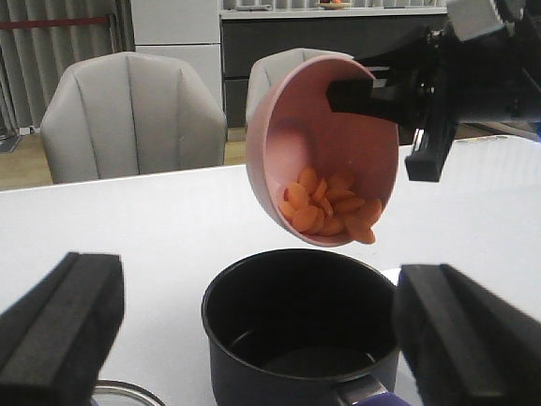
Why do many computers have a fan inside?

The fan moves air to keep the parts from overheating.

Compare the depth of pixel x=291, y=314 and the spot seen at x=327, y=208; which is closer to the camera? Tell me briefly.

The spot seen at x=327, y=208, I think.

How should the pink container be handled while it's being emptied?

Tip it slowly and hold firmly.

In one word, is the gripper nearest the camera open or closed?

Open

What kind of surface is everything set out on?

A white tabletop.

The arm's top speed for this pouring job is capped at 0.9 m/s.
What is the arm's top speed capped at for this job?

The arm's top speed is capped at 0.9 m/s.

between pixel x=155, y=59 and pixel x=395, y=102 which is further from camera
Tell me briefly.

Looks like pixel x=155, y=59.

